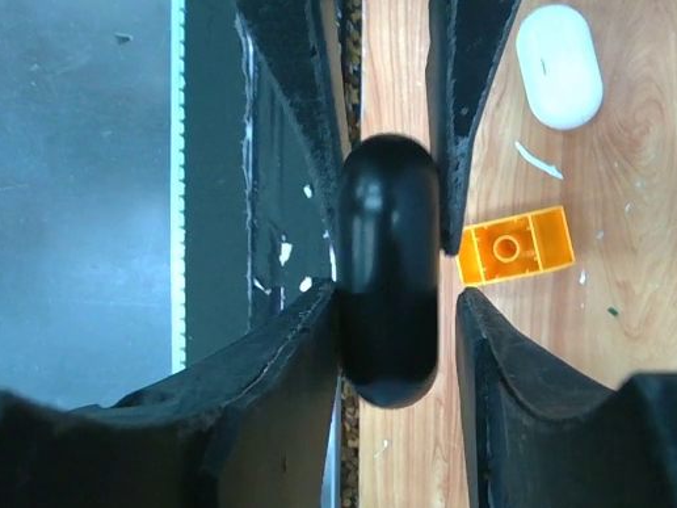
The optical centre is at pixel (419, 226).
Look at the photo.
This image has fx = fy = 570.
How is the glossy black oval pod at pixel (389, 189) positioned relative to the gripper's fingertips? Answer with x, y, z in centimetres, where the camera axes are x right, y down, z forward.
(-0.1, -2.6, -2.5)
